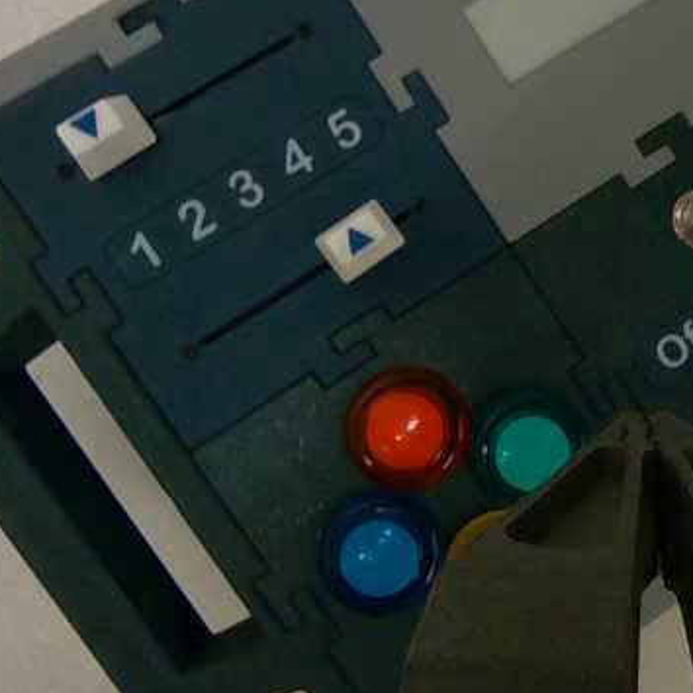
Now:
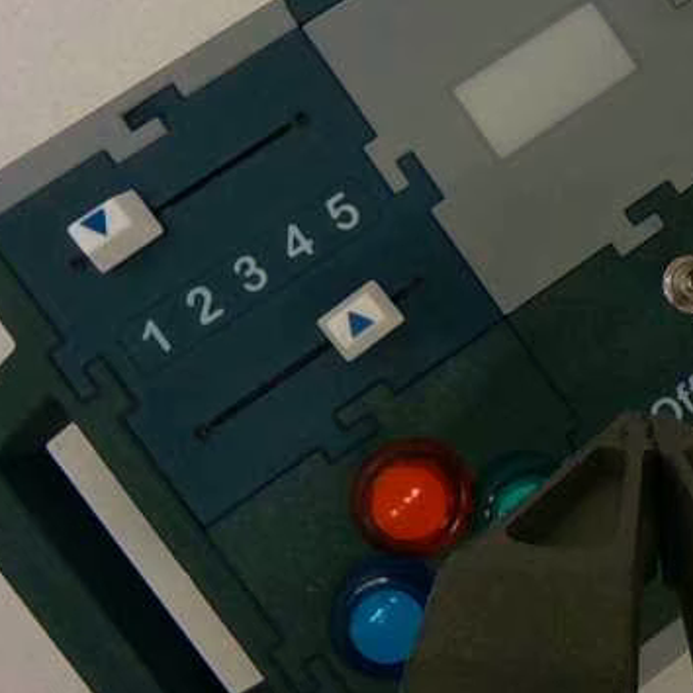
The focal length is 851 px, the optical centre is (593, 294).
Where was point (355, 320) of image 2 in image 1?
[355, 236]
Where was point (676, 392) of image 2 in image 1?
[682, 329]
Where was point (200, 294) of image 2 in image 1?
[193, 208]
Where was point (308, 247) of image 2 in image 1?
[307, 164]
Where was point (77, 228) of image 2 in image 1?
[66, 128]
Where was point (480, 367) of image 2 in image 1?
[482, 295]
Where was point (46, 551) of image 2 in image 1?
[22, 469]
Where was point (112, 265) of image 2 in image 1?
[101, 173]
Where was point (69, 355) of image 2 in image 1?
[53, 265]
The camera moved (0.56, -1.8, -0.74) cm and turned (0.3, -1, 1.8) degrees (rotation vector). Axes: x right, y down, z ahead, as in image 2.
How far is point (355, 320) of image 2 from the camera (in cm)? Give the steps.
Match in image 1: (355, 236)
Lens distortion: small
With the camera's turn undone = (355, 236) rotated by (-0.3, 1, -1.8) degrees = (369, 248)
Disparity in y = 248 − 320 = -72 px
Pixels from centre = 248 − 294 = -46 px
Depth = (focal length × move down − pixels from centre × move ahead) / disparity = (851 × (-1.8) − (-46) × (-0.74)) / (-72) = (-1531.8 − 34.04) / (-72) = -1565.84 / (-72) = 21.7 cm
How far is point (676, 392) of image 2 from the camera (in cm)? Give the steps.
Match in image 1: (682, 329)
Lens distortion: small
With the camera's turn undone = (682, 329) rotated by (-0.3, 1, -1.8) degrees = (698, 330)
Disparity in y = 330 − 392 = -62 px
Pixels from centre = 330 − 294 = 36 px
Depth = (focal length × move down − pixels from centre × move ahead) / disparity = (851 × (-1.8) − 36 × (-0.74)) / (-62) = (-1531.8 − (-26.64)) / (-62) = -1505.16 / (-62) = 24.3 cm
